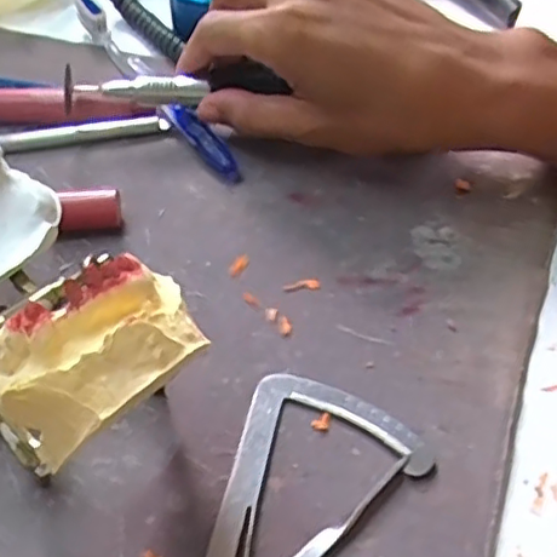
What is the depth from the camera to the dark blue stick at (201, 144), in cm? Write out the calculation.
Opposite edges: (166, 106), (240, 181)
Real size across the view: about 5.0 cm
Size in the image = sqrt((240 - 166)^2 + (181 - 106)^2) = 105 px
Focal length: about 750 px
Distance = focal length * real size / size in the image = 750 * 5.0 / 105 = 35.7 cm
